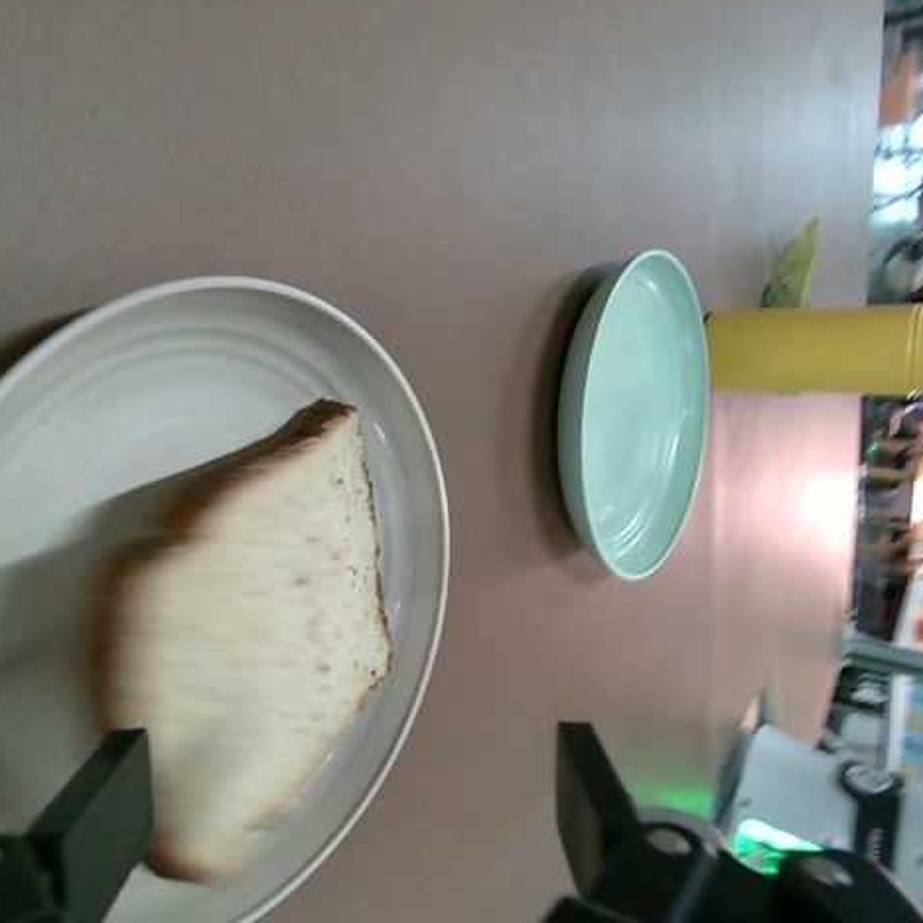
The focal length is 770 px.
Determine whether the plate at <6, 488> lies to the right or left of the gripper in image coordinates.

left

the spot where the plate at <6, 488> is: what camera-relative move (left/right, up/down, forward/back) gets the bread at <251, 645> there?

left by 0.06 m; up by 0.04 m; forward by 0.01 m

